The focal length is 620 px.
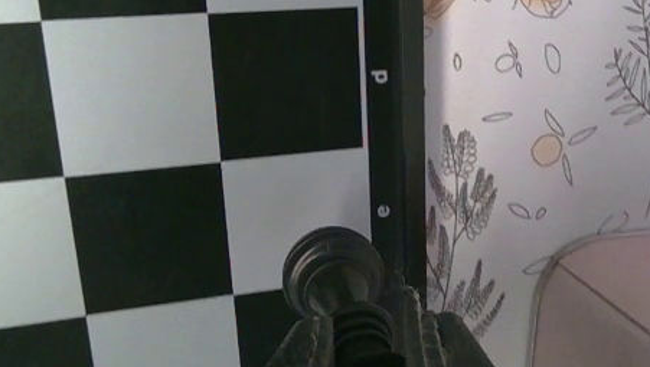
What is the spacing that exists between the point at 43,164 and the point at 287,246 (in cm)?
5.4

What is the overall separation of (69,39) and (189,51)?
0.90 inches

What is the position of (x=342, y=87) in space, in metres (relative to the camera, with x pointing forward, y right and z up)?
(0.136, 0.004, 0.022)

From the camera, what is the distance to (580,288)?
16.6 cm

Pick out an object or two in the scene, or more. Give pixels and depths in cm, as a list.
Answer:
- black chessman [335, 277]: 11.9 cm

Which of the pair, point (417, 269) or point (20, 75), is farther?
point (417, 269)

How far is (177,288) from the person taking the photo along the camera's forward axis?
143mm

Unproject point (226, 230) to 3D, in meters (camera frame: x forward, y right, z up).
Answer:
(0.141, -0.022, -0.010)

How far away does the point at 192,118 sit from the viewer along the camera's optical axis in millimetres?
132

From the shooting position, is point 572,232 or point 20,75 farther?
point 572,232

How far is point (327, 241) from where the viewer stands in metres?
0.122

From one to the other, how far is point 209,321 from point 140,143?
4.4cm

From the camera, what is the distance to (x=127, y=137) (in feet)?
0.430

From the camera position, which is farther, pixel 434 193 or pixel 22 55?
pixel 434 193

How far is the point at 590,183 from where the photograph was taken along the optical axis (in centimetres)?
17.4

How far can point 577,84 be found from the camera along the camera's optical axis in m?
0.164

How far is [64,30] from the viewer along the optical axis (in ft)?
0.402

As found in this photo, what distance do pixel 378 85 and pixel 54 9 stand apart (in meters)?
0.068
